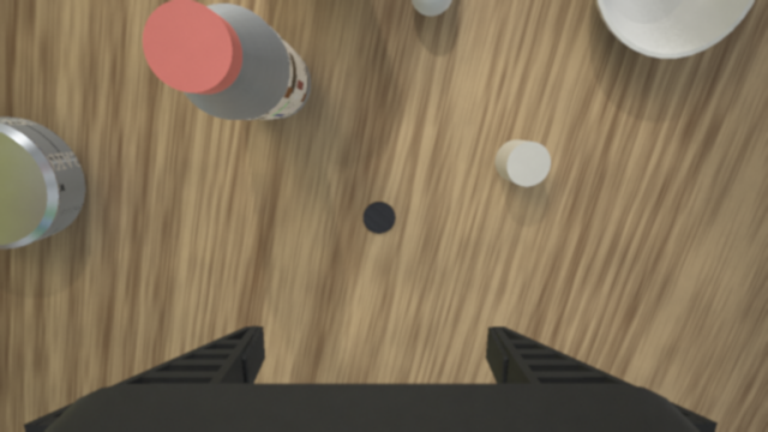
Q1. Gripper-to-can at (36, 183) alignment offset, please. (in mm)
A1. 215 mm left / 26 mm up

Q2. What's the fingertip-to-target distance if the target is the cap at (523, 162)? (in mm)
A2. ~197 mm

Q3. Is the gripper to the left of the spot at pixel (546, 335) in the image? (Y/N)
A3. Y

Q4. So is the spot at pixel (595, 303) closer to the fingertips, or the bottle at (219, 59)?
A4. The bottle at (219, 59)

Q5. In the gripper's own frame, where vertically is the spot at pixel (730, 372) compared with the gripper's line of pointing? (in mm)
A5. 156 mm down

